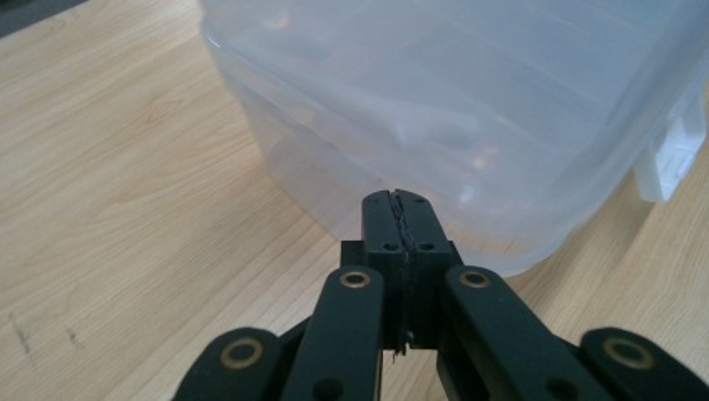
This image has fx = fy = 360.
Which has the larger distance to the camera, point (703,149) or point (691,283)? Point (703,149)
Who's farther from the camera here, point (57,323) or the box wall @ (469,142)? The box wall @ (469,142)
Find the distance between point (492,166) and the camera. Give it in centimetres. ~27.3 centimeters
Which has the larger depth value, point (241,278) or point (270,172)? Point (270,172)
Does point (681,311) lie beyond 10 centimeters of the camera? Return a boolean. True
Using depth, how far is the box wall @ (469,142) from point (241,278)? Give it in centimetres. ~19.4 centimeters
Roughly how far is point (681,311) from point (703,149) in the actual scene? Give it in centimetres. ~14.4 centimeters
